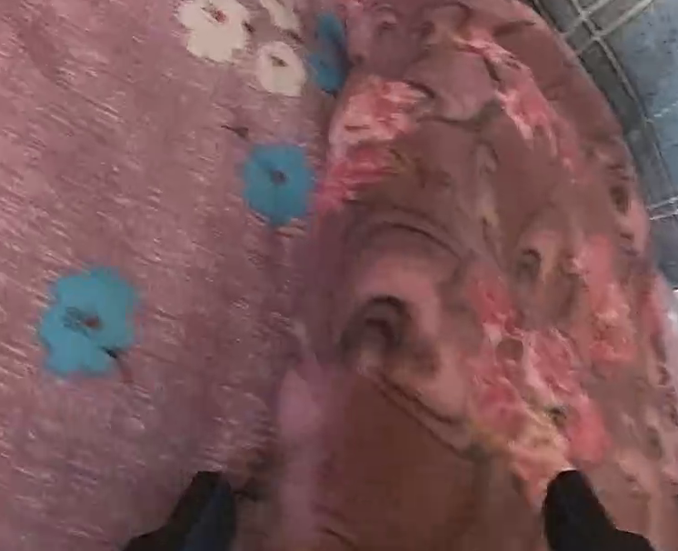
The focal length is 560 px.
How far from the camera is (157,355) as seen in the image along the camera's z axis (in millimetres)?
136

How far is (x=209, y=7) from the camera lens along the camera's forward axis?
17.0cm

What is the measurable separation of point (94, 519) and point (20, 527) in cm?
1.9

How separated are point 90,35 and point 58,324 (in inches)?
3.28

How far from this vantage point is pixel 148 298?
0.138 metres

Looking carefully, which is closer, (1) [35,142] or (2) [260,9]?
(1) [35,142]

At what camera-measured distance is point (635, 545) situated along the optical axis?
8.1 centimetres

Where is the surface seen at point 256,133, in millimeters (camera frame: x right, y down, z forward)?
(-27, -46, 175)

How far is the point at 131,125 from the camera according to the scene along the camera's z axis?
14.6 centimetres

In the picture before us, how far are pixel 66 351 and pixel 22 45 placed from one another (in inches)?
3.31

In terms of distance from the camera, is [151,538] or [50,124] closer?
[151,538]

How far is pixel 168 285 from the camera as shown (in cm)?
14.3

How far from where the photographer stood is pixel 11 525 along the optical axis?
10.1 cm

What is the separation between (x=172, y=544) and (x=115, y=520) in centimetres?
3.8

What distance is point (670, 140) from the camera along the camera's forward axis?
0.294 meters

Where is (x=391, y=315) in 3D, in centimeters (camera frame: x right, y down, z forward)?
(1.2, 0.9, 12.8)

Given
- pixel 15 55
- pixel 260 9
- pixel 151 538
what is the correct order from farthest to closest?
pixel 260 9 > pixel 15 55 > pixel 151 538

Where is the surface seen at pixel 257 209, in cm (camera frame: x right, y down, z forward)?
(-2.5, -2.0, 16.8)

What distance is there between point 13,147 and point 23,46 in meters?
0.031

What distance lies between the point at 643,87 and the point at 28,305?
0.301m

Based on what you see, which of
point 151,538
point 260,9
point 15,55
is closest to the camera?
point 151,538

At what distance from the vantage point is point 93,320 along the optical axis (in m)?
0.127
